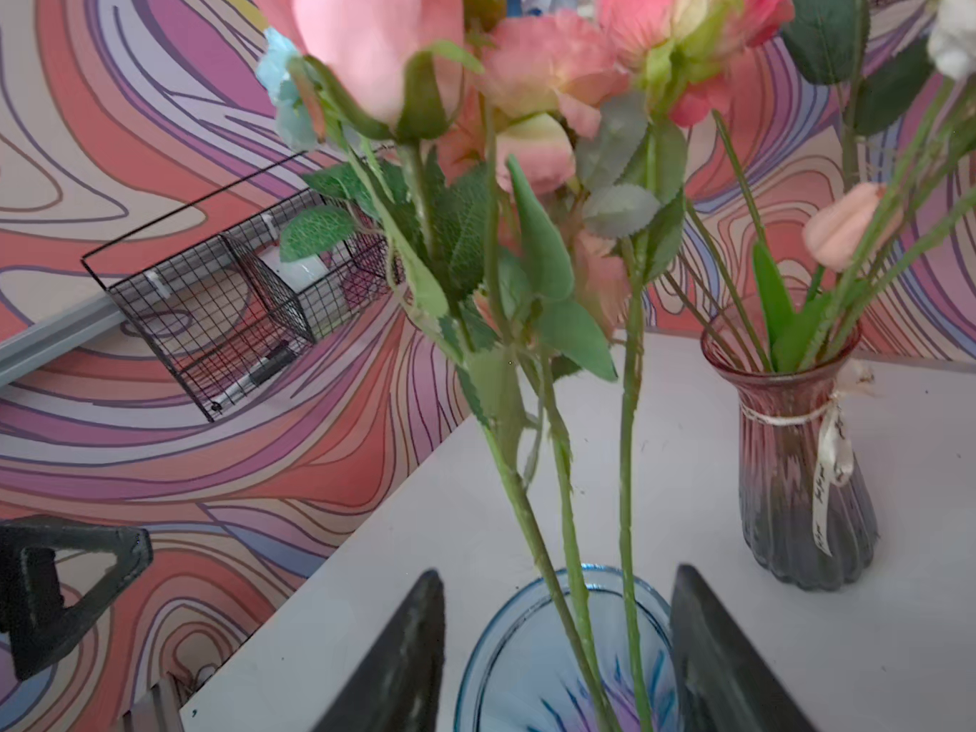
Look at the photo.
Q1. For alignment with the dark vase at (779, 437), would you move the gripper left or right?
A1. right

Q2. How far is the dark vase at (779, 437) from me, looking through this camera? (Unit: metres) A rough figure will do. Just the number.
A2. 0.33

